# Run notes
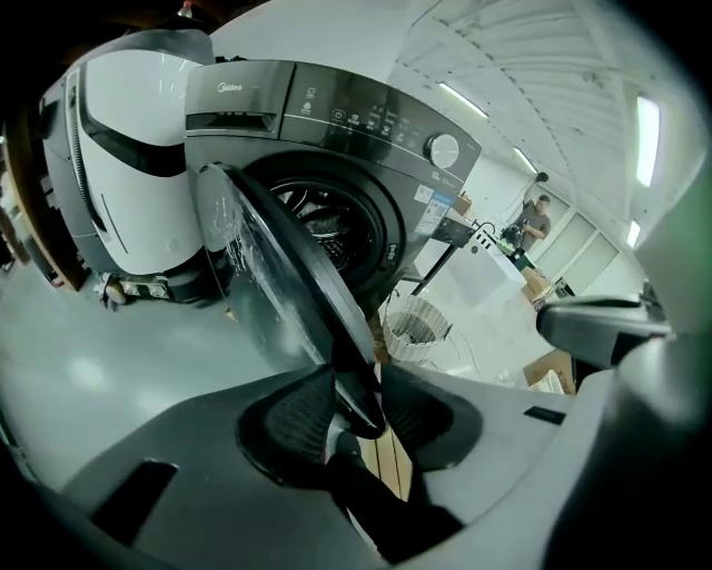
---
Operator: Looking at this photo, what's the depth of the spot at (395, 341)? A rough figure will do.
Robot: 0.79 meters
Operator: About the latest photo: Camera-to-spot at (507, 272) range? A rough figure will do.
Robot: 1.72 meters
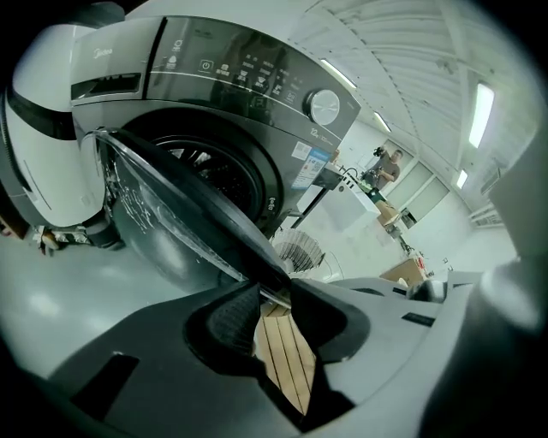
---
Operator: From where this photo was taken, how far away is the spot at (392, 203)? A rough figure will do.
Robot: 3.78 meters
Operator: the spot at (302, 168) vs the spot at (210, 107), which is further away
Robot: The spot at (302, 168)
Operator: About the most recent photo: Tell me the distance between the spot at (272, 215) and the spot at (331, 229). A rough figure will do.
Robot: 1.95 meters
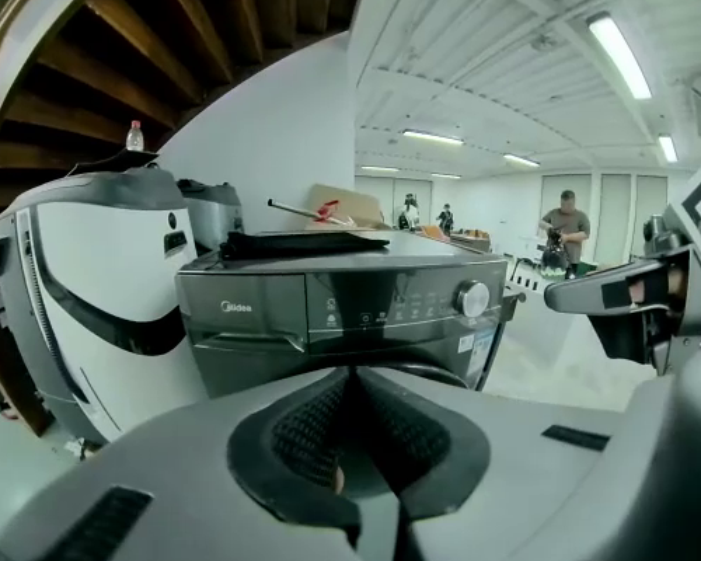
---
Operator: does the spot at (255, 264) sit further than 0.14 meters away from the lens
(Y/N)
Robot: Y
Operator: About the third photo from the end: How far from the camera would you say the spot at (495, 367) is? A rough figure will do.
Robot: 1.45 meters
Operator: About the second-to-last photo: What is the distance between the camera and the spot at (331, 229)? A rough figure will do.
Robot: 2.11 meters
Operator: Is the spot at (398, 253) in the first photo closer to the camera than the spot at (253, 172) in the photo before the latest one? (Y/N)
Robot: N
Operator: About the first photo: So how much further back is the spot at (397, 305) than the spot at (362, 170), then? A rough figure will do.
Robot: 0.82 meters
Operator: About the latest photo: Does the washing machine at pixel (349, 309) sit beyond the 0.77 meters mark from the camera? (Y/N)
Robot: N
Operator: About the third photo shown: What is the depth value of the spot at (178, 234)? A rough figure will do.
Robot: 0.60 meters
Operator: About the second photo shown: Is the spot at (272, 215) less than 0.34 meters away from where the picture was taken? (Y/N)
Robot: N
